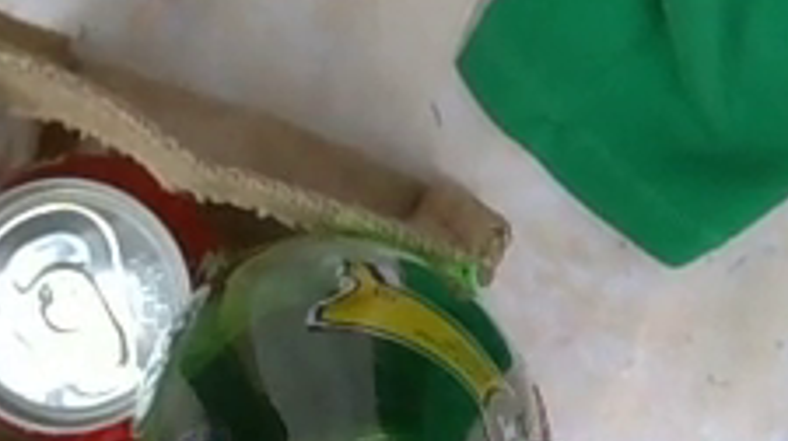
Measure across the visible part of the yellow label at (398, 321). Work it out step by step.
Real span ≈ 2.1 cm
Opposite edges: (340, 294), (501, 371)
Apparent span = √((501 − 340)² + (371 − 294)²) = 178 px
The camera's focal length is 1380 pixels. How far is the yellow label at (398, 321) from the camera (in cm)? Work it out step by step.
Depth = focal length × real span ÷ apparent span = 1380 × 2.1 ÷ 178 = 16.3 cm
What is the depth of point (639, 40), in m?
0.39
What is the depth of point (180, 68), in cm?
40.4
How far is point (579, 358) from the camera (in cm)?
41.0
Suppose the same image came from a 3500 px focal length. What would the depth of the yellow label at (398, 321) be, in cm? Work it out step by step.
Depth = focal length × real span ÷ apparent span = 3500 × 2.1 ÷ 178 = 41.3 cm
